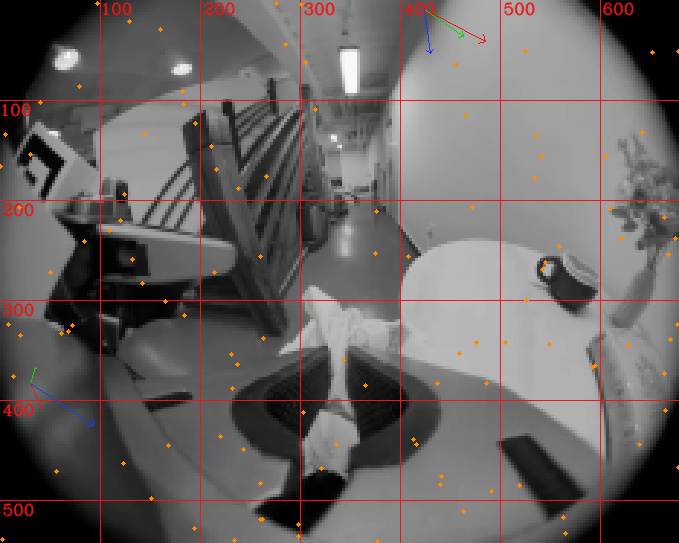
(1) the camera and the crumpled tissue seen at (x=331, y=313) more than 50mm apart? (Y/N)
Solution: Y
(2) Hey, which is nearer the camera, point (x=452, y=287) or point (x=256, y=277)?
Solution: point (x=452, y=287)
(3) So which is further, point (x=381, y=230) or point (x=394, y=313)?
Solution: point (x=381, y=230)
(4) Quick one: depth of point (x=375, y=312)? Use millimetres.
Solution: 1135mm
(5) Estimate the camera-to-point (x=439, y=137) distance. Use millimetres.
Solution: 867mm
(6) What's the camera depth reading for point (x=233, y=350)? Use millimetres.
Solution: 951mm
